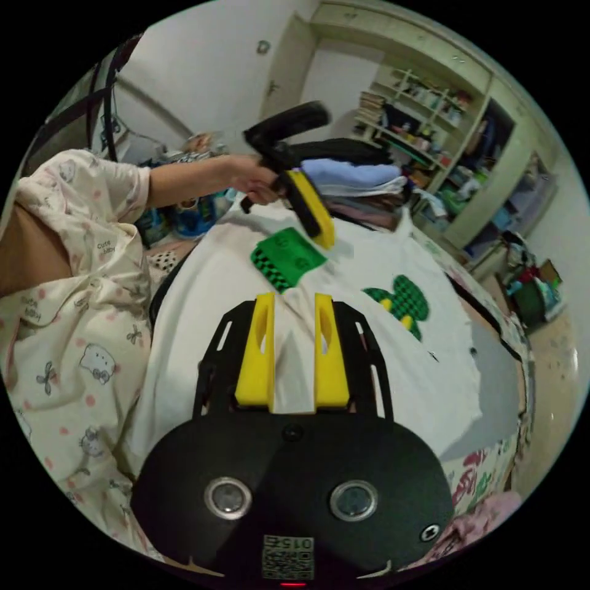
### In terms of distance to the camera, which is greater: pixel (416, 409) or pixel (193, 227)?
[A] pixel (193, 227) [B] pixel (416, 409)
A

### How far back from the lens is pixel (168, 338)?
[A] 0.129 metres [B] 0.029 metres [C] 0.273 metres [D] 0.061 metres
C

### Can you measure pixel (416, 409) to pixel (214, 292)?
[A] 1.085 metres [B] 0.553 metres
B

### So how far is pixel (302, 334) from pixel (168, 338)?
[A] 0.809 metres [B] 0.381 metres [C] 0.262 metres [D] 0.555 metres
C

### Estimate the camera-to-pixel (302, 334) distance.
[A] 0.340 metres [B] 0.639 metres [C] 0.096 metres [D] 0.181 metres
A

